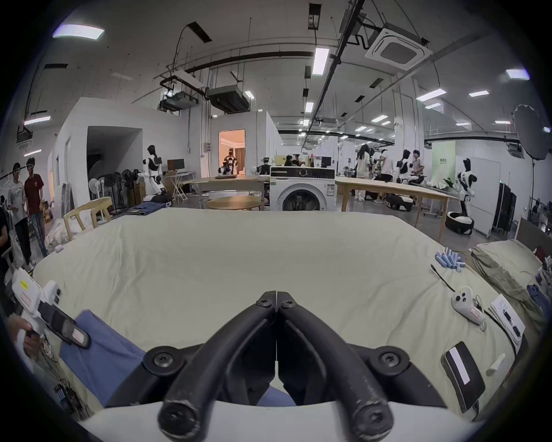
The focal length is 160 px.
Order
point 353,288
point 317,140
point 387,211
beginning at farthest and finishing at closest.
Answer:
point 317,140
point 387,211
point 353,288

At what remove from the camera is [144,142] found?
3.470 metres

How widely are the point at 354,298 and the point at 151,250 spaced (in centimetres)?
66.2

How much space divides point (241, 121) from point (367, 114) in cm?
606.2

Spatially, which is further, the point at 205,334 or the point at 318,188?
the point at 318,188

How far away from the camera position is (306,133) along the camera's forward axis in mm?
7067

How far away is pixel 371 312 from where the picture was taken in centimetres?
26.9

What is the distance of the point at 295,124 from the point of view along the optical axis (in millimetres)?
7344

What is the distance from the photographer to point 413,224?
8.245 ft

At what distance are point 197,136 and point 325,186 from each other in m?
5.813

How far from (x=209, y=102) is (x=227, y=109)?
1.169 m

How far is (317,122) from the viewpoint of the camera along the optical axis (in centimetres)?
694.4

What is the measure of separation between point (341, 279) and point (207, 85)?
21.882 feet

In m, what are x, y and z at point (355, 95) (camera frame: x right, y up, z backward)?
(4.008, 6.351, -5.988)

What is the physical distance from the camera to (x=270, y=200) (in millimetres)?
1477

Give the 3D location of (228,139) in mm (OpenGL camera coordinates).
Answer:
(-2035, 3473, -6269)

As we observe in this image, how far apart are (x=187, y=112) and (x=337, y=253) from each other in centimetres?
710.2

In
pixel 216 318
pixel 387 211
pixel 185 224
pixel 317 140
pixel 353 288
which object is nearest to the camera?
pixel 216 318

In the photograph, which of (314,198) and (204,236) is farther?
(314,198)

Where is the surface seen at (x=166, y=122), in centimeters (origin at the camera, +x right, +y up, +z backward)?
(-380.0, 343.8, -418.2)

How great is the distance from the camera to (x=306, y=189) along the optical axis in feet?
4.607

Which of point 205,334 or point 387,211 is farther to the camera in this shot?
point 387,211

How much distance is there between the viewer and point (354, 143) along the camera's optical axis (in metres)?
6.604
